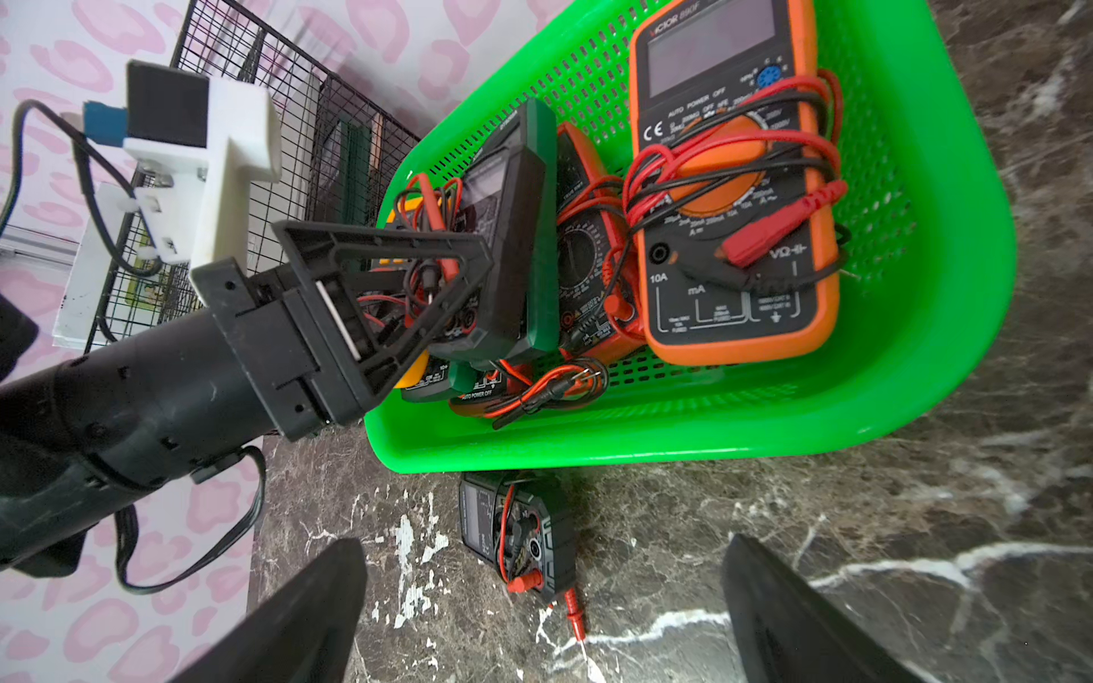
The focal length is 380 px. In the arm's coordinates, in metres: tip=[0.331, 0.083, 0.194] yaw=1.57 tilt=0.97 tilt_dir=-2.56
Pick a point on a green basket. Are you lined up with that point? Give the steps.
Green basket: pixel (651, 453)
Spot straight below the gripper: (731, 509)
Offset right in the picture ≈ -0.005 m
Offset up in the picture ≈ 0.027 m
Picture right, in the arm's axes = (cos(yaw), sin(yaw)) = (cos(1.57), sin(1.57)) = (0.001, 1.000)
Picture up, in the arm's axes = (-sin(yaw), cos(yaw)) = (-1.000, 0.001)
Move = offset right × picture right + offset up × picture up = -0.005 × (0.001, 1.000) + 0.027 × (-1.000, 0.001) = (-0.027, -0.005) m
Goal = tip + move = (0.331, 0.083) + (-0.027, -0.005) = (0.304, 0.078) m
Length of the move = √((-0.027)² + (-0.005)²) = 0.027 m
Lined up (within 0.02 m)? 0.027 ≥ 0.02, so no
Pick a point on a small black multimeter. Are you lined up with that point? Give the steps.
Small black multimeter: pixel (521, 534)
Spot straight below the gripper: (731, 509)
Offset right in the picture ≈ -0.112 m
Offset up in the picture ≈ -0.018 m
Picture right, in the arm's axes = (cos(yaw), sin(yaw)) = (cos(1.57), sin(1.57)) = (0.001, 1.000)
Picture up, in the arm's axes = (-sin(yaw), cos(yaw)) = (-1.000, 0.001)
Move = offset right × picture right + offset up × picture up = -0.112 × (0.001, 1.000) + (-0.018) × (-1.000, 0.001) = (0.018, -0.112) m
Goal = tip + move = (0.331, 0.083) + (0.018, -0.112) = (0.349, -0.029) m
Length of the move = √(0.018² + (-0.112)²) = 0.113 m
Lined up (within 0.02 m)? 0.113 ≥ 0.02, so no
